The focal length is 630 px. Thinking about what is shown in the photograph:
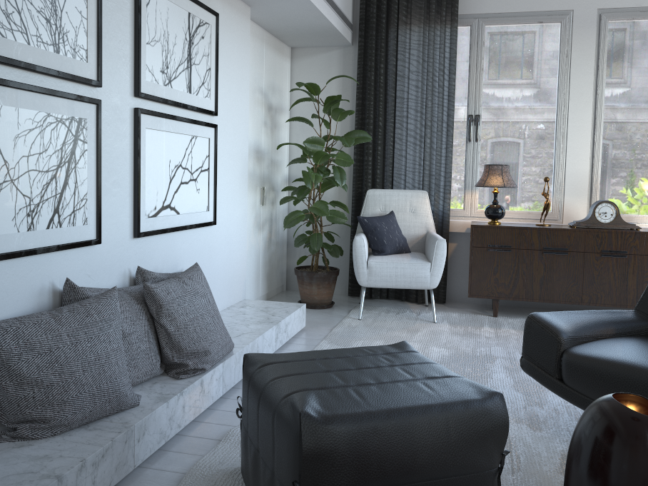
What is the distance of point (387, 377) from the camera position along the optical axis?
1683 millimetres

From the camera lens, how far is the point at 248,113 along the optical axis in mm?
3736

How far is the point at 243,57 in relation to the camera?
3611 millimetres

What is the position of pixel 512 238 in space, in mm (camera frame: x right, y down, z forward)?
(1215, -33, 4097)

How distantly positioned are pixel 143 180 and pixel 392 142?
243 centimetres

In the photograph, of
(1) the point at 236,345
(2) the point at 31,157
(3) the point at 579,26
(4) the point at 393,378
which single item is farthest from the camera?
(3) the point at 579,26

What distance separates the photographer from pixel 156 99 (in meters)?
2.62

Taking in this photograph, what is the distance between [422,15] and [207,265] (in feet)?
7.99

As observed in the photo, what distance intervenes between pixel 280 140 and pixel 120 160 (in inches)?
93.4

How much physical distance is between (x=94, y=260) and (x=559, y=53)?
352 centimetres

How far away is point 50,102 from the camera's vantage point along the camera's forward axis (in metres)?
1.98

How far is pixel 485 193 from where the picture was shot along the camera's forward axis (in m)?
4.61

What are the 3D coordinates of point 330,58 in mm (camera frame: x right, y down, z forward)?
(51, -1399, 4759)

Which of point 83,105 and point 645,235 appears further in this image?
point 645,235

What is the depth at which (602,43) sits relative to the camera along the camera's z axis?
4.30 metres

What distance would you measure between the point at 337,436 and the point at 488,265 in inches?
115

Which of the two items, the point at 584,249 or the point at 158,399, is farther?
the point at 584,249

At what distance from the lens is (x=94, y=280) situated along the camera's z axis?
230 cm

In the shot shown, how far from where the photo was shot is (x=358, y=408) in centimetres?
149

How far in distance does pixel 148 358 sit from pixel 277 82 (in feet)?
9.20

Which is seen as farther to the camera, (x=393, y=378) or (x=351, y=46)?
(x=351, y=46)

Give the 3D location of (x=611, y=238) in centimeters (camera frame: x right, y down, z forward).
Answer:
(178, -3, 396)

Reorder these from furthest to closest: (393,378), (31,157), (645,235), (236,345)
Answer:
(645,235) → (236,345) → (31,157) → (393,378)
